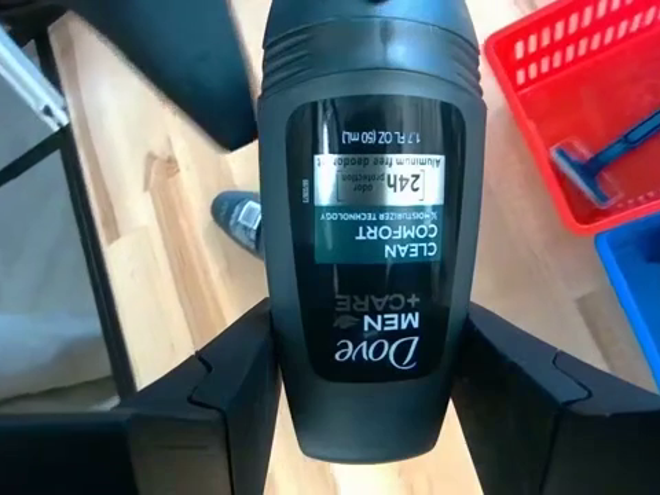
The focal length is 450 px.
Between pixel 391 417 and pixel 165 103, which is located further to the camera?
pixel 165 103

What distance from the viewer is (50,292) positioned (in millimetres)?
1519

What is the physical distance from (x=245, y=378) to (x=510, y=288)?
23.2 cm

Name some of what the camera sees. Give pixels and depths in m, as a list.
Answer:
- dark deodorant bottle (370, 206): 0.079 m
- red basket (536, 69): 0.259 m

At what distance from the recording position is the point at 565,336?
0.255 m

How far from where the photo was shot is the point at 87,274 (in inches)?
15.40

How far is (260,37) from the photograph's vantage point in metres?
0.345

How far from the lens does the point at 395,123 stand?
0.251 ft

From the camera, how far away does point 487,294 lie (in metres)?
0.272

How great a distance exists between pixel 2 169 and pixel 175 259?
1761mm

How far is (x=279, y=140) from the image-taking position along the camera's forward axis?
3.29 inches

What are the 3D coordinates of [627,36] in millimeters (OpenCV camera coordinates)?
(169, -120, 252)

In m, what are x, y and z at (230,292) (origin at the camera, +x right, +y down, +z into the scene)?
(-0.075, 0.033, 0.335)

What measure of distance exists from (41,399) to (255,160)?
0.617m

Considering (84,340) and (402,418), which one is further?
(84,340)

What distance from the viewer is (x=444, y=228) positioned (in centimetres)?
8.2

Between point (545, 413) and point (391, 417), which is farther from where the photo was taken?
point (391, 417)

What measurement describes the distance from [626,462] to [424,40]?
0.223ft
